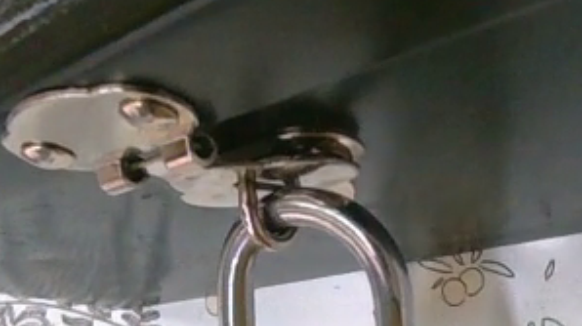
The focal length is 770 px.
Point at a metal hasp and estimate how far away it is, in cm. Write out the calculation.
Pixel: (127, 133)
Edges: (8, 121), (353, 178)
Size in the image = √((353 - 8)² + (178 - 121)²) = 350 px
Real size ≈ 3.5 cm
Distance from the camera = focal length × real size / size in the image = 770 × 3.5 / 350 = 7.7 cm
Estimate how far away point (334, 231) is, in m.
0.086
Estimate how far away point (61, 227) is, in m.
0.112
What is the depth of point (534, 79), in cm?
6.9
